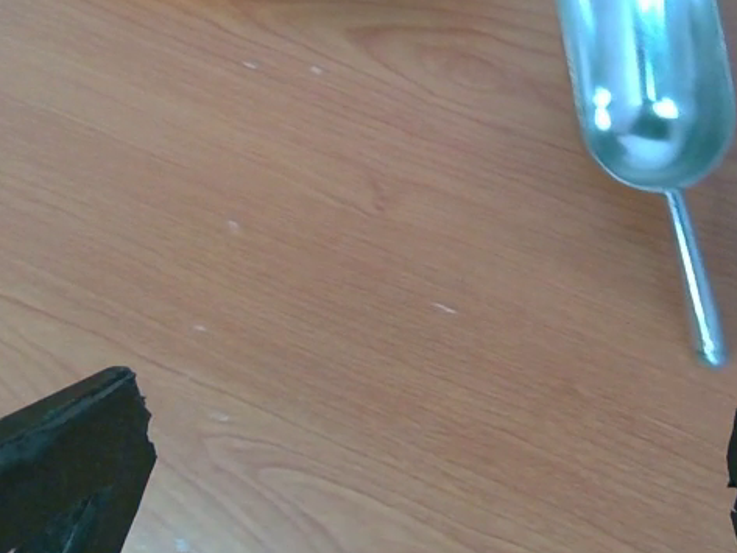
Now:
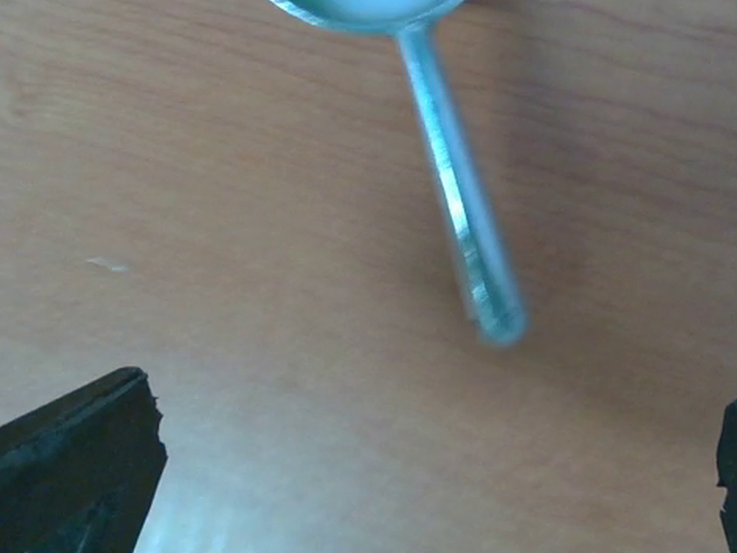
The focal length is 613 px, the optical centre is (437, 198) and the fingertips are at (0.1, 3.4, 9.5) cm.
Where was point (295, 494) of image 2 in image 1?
[570, 460]
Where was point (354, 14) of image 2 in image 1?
[635, 178]
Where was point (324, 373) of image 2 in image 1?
[589, 383]
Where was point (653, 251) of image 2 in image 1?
out of view
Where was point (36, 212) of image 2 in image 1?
[390, 270]
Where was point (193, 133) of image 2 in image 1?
[502, 232]
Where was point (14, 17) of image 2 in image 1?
[377, 148]
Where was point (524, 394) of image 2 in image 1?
[718, 404]
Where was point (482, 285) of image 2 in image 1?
[706, 335]
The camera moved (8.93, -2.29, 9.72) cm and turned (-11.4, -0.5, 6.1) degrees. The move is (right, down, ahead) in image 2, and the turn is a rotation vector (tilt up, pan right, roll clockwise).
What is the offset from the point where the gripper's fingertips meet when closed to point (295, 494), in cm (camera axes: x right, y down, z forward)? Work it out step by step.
In image 1: (570, 460)
Lens distortion: small
With the camera's turn undone = (570, 460) rotated by (11.4, 0.5, -6.1) degrees = (587, 311)
Shift in x = 587 − 295 = 292 px
Pixels from centre = 587 − 437 = 150 px
Depth = (focal length × move right − pixels from centre × move ahead) / shift = (613 × 8.93 − 150 × 9.72) / 292 = (5474.09 − 1458) / 292 = 4016.09 / 292 = 13.8 cm
Right of the camera = (x − centre x) × depth / focal length = (295 − 437) × 13.8 / 613 = -3.2 cm
Down from the camera = (y − centre y) × depth / focal length = (494 − 198) × 13.8 / 613 = 6.7 cm
From the fingertips = (right, down, depth) − fingertips = (-3.2, 6.7, 13.8) − (0.1, 3.4, 9.5) = (-3.3, 3.3, 4.3) cm
If I closed now, would that point be between the fingertips? no
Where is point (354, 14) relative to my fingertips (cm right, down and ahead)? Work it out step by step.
In image 1: (635, 178)
Lens distortion: small
With the camera's turn undone = (635, 178) rotated by (11.4, 0.5, -6.1) degrees = (637, 31)
Shift in x = 637 − 354 = 283 px
Pixels from centre = 637 − 437 = 200 px
Depth = (focal length × move right − pixels from centre × move ahead) / shift = (613 × 8.93 − 200 × 9.72) / 283 = (5474.09 − 1944) / 283 = 3530.09 / 283 = 12.5 cm
Right of the camera = (x − centre x) × depth / focal length = (354 − 437) × 12.5 / 613 = -1.7 cm
Down from the camera = (y − centre y) × depth / focal length = (14 − 198) × 12.5 / 613 = -3.8 cm
From the fingertips = (right, down, depth) − fingertips = (-1.7, -3.8, 12.5) − (0.1, 3.4, 9.5) = (-1.8, -7.2, 3.0) cm
If I closed now, would that point be between the fingertips? no
